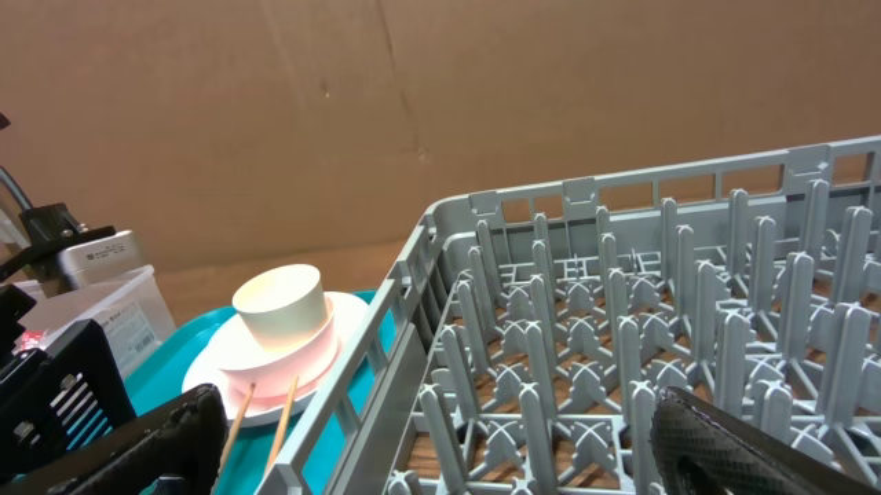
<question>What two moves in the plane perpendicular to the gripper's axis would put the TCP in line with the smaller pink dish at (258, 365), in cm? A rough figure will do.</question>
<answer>15 cm left; 17 cm down.</answer>
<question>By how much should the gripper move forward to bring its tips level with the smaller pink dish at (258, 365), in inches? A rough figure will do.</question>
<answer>~8 in.</answer>
